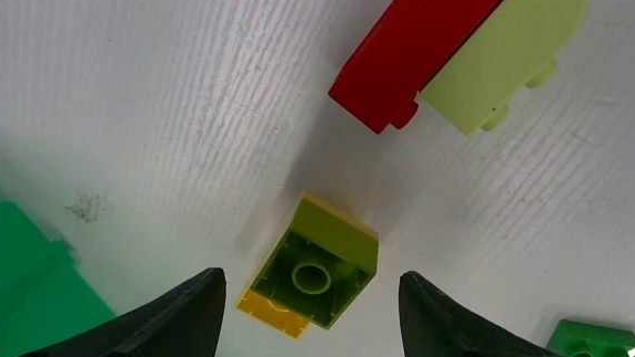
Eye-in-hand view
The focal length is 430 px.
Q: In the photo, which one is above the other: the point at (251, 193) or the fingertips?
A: The point at (251, 193) appears above the fingertips in the photo.
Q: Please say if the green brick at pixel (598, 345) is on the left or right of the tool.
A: Easy: right.
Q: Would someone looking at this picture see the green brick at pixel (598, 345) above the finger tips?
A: No.
